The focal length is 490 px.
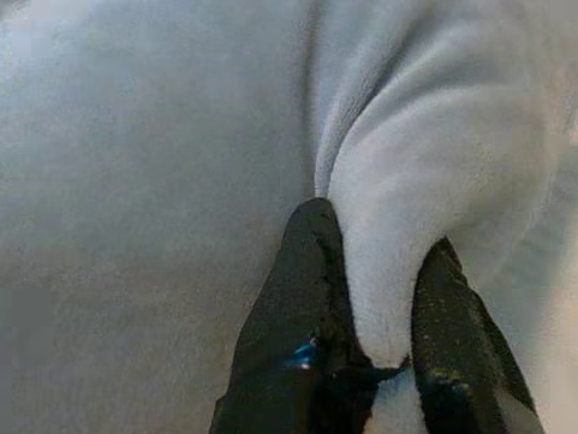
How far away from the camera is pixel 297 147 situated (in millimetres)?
108

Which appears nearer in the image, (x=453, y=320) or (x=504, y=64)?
(x=453, y=320)

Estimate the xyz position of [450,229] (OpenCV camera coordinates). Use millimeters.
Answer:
(25, 2, 76)

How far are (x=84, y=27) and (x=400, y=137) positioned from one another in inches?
3.02

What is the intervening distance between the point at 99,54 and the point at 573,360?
25.9cm

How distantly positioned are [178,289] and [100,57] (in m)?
0.055

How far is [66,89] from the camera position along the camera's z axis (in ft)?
0.339

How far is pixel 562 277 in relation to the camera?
282 millimetres

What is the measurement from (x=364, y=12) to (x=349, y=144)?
0.037m

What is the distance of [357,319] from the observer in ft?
0.220

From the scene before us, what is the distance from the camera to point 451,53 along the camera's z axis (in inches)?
3.97

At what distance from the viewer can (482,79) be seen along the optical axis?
0.101 metres

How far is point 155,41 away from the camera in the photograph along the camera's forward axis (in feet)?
0.362

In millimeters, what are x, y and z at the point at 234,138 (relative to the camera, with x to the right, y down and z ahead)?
(-12, -17, 106)

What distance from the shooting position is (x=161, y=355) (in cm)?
8.8

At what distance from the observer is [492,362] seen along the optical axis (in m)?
0.061

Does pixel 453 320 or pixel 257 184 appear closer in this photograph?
pixel 453 320

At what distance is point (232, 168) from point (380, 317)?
50mm

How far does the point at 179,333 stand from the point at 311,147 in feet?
0.155

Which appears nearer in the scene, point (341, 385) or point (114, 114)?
point (341, 385)

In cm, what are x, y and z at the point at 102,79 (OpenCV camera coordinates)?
(-4.0, -2.9, 10.5)
